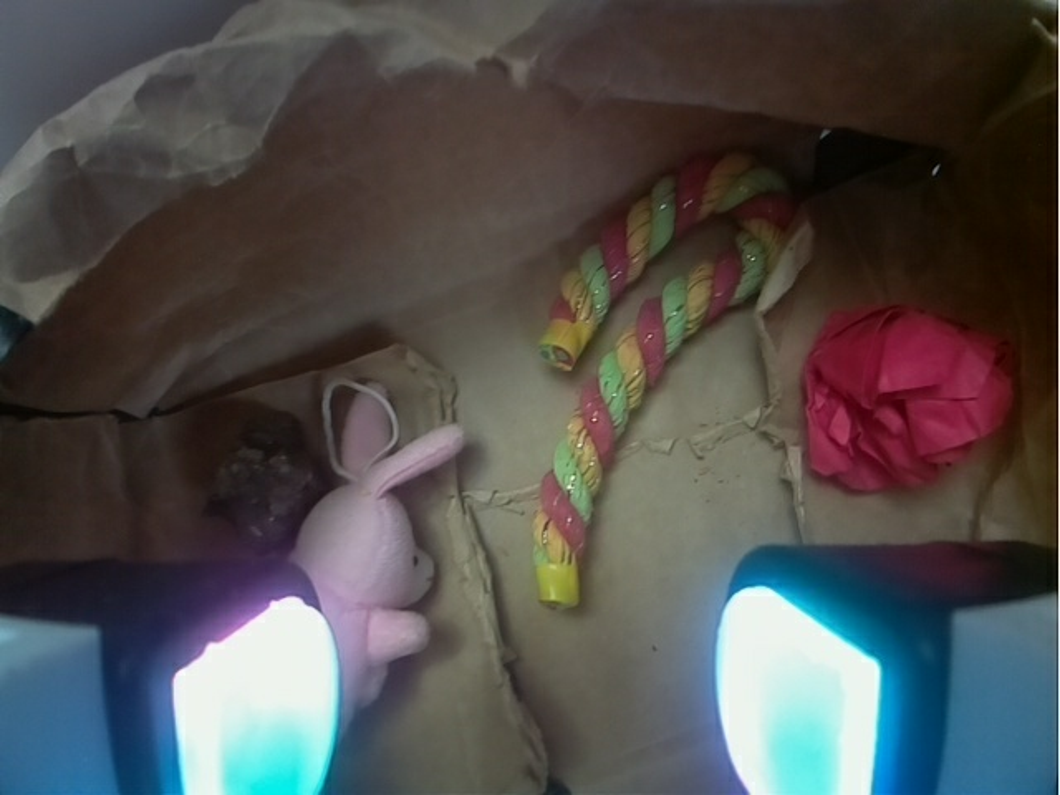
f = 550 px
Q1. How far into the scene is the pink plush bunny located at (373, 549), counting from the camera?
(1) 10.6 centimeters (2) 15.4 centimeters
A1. 2

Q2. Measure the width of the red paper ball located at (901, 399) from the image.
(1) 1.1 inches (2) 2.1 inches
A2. 2

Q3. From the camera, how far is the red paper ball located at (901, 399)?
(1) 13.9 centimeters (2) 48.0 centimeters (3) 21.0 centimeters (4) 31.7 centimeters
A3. 1

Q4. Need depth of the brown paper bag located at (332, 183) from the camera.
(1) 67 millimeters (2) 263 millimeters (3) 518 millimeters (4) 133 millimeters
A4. 4

